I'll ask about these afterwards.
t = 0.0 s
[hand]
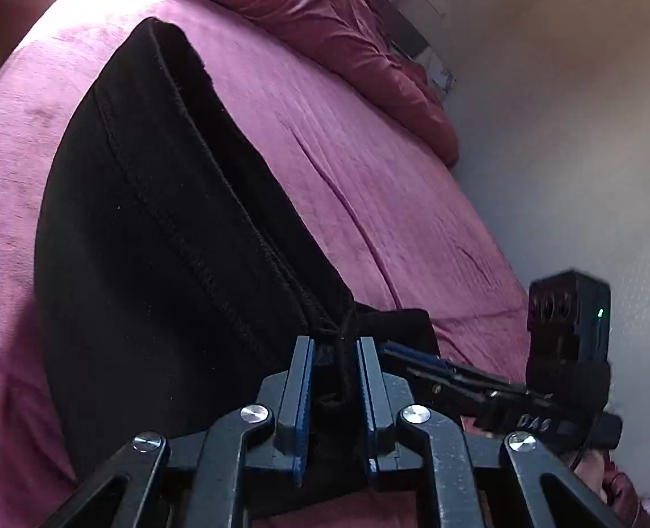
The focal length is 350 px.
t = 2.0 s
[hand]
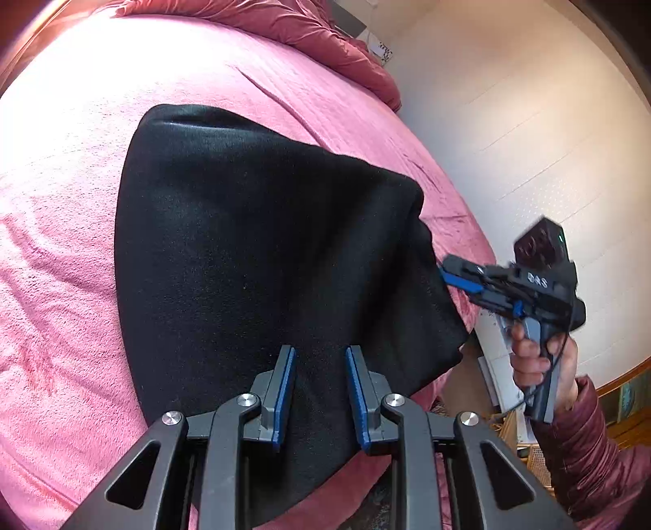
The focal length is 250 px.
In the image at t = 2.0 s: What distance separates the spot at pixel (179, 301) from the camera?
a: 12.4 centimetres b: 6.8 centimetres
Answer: a
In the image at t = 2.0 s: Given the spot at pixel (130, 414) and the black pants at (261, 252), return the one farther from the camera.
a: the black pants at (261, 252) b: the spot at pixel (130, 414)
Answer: a
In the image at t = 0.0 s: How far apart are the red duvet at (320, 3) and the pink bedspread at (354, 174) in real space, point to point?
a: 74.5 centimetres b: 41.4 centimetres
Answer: a
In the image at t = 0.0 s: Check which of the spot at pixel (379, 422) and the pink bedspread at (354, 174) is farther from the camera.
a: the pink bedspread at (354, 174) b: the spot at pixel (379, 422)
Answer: a
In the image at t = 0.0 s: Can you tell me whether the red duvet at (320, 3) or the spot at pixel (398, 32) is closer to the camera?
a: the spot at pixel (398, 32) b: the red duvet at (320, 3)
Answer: b
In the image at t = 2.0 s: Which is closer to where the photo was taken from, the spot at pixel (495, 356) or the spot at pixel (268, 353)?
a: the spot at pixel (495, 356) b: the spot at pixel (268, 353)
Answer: b
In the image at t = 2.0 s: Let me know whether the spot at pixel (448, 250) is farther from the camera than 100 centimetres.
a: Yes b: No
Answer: b
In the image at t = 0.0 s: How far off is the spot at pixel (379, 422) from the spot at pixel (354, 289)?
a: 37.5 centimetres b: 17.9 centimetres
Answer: a
